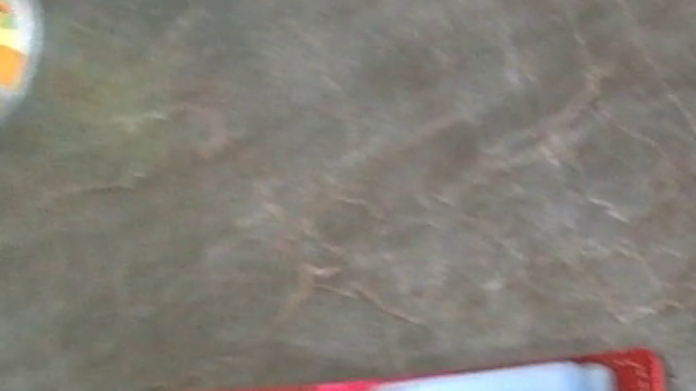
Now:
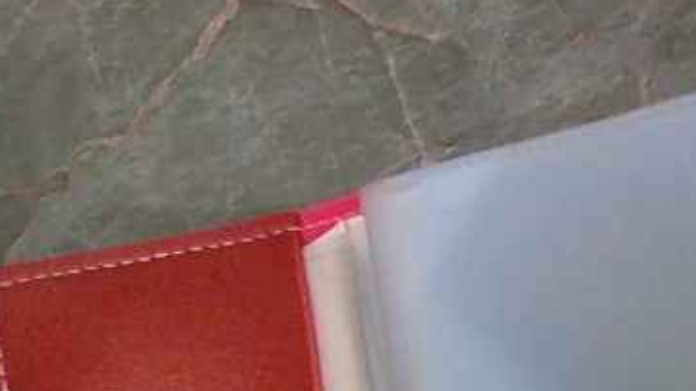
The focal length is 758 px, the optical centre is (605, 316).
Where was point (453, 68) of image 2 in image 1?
[423, 339]
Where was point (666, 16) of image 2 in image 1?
[532, 324]
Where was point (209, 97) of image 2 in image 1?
[287, 340]
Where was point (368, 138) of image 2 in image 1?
[375, 373]
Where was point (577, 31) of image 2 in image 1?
[488, 327]
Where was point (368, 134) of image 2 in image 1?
[375, 371]
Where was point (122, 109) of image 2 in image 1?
[235, 341]
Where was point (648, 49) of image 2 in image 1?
[523, 340]
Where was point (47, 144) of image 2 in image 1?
[187, 357]
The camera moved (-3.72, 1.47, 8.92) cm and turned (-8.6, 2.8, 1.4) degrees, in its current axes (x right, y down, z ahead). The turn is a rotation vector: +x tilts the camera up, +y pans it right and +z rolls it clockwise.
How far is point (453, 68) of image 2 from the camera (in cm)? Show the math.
In image 1: (423, 339)
Lens distortion: small
With the camera's turn undone = (423, 339) rotated by (8.6, -2.8, -1.4) degrees = (381, 229)
Disparity in y = 229 − 68 = 161 px
Pixels from centre = 229 − 316 = -87 px
Depth = (focal length × move down − pixels from centre × move ahead) / disparity = (758 × 1.47 − (-87) × 8.92) / 161 = (1114.26 − (-776.04)) / 161 = 1890.3 / 161 = 11.7 cm
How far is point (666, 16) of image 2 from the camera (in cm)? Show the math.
In image 1: (532, 324)
Lens distortion: small
With the camera's turn undone = (532, 324) rotated by (8.6, -2.8, -1.4) degrees = (492, 212)
Disparity in y = 212 − 16 = 196 px
Pixels from centre = 212 − 316 = -104 px
Depth = (focal length × move down − pixels from centre × move ahead) / disparity = (758 × 1.47 − (-104) × 8.92) / 196 = (1114.26 − (-927.68)) / 196 = 2041.94 / 196 = 10.4 cm
